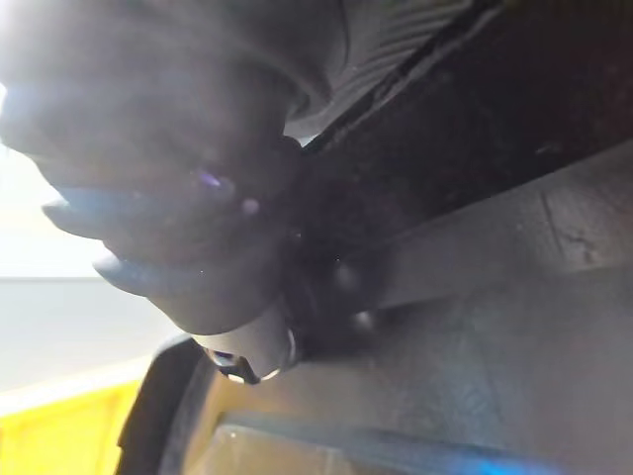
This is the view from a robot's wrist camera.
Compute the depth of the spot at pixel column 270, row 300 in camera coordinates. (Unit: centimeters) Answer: 11.2 cm
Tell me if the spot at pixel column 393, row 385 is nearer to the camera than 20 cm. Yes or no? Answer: yes
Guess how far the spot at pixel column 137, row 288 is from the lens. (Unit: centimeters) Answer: 8.3 cm
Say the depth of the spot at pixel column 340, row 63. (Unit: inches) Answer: 2.7 in
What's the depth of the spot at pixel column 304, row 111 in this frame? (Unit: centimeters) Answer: 8.4 cm
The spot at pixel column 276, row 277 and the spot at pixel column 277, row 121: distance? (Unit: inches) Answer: 2.1 in
